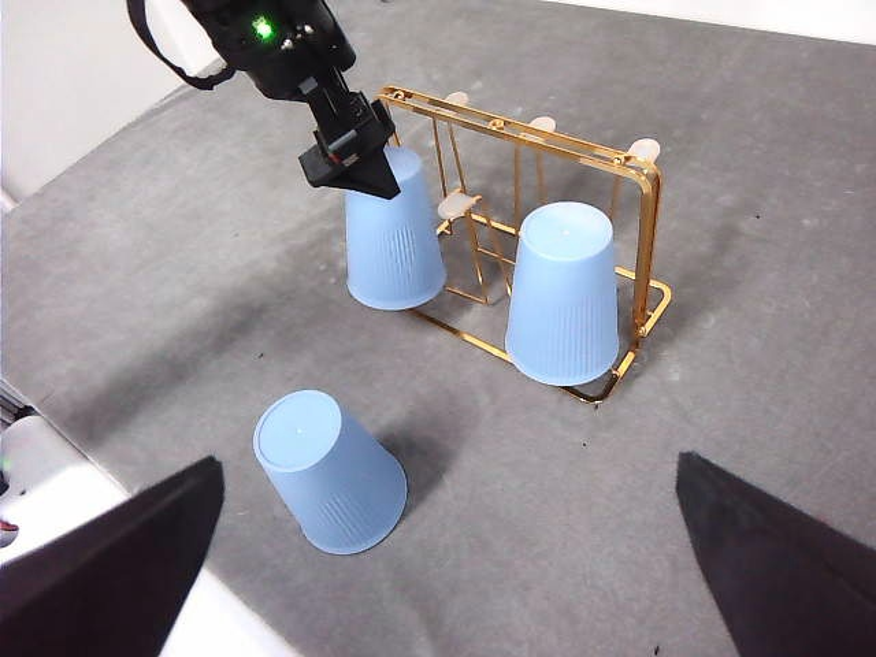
(1) Checking alignment with the gold cupholder seen at <643, 293>: does the arm go left or right?
Solution: Right.
(2) would 70 cm of forward travel leave the gripper short of the gold cupholder seen at <643, 293>
Solution: No.
